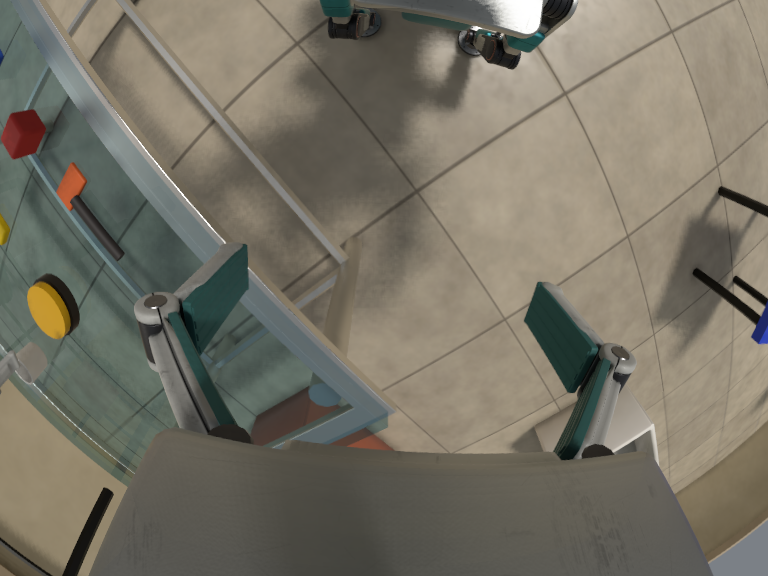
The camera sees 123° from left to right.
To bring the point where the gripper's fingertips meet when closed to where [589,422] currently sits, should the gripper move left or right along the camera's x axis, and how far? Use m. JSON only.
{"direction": "right", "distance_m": 0.053}

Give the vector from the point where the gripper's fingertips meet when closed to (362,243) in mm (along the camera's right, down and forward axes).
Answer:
(-76, -145, 1000)

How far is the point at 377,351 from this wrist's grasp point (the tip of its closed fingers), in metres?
1.233

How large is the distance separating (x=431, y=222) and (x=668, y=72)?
1.101m

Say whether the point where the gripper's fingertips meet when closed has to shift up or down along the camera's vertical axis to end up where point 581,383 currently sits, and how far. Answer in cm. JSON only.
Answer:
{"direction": "down", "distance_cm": 4.3}

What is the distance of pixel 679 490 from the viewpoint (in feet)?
7.726

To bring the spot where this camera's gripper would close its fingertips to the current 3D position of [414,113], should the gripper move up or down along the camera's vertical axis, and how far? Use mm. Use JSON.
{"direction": "up", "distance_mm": 519}

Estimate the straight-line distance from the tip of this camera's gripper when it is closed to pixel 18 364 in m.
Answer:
0.523

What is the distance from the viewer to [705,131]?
92.4 centimetres

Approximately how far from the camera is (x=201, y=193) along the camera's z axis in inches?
42.46

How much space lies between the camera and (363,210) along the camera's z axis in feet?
3.673

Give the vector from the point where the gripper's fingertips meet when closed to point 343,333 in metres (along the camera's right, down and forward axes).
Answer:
(-0.084, 0.091, 0.515)

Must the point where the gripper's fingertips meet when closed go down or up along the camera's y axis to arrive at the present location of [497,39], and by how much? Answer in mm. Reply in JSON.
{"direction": "up", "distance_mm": 552}

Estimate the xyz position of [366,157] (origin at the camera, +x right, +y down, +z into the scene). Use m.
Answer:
(-0.053, -0.399, 1.041)

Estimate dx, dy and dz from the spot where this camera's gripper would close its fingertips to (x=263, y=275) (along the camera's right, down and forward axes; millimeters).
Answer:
(-166, -15, 287)

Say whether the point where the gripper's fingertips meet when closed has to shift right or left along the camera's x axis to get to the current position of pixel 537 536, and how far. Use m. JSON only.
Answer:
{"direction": "right", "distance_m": 0.017}

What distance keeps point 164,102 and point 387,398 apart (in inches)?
45.14

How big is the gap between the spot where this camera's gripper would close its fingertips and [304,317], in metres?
0.342

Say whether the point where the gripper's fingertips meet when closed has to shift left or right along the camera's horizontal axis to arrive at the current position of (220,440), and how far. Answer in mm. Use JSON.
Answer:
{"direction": "left", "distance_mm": 31}

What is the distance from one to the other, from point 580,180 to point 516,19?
805 millimetres
